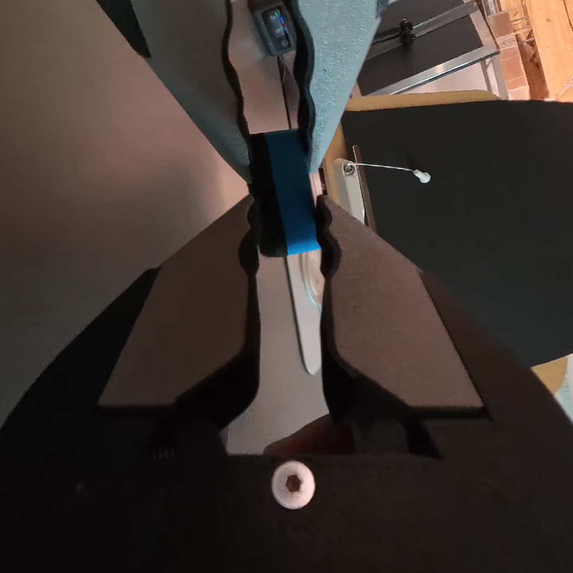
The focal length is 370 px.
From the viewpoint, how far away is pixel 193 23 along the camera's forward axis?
9.0 centimetres

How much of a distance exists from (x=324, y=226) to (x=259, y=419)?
21.1 cm

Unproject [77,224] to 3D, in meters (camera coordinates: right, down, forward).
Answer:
(-0.086, -0.027, 0.149)

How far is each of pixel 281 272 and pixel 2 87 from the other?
0.286 m

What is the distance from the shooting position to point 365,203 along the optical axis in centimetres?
34.0

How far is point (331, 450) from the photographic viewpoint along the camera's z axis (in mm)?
116

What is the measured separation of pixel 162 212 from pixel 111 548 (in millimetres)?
179

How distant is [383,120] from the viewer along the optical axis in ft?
1.135

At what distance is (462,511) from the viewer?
5.2 centimetres

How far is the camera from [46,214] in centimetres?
13.7

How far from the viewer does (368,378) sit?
0.232ft

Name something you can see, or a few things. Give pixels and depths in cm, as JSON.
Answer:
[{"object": "blue block", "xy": [291, 193], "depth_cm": 13.5}]

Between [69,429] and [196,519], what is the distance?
28mm

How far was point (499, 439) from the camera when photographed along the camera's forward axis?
0.063 meters

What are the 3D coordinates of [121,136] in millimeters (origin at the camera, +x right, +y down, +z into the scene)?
(-85, -79, 179)
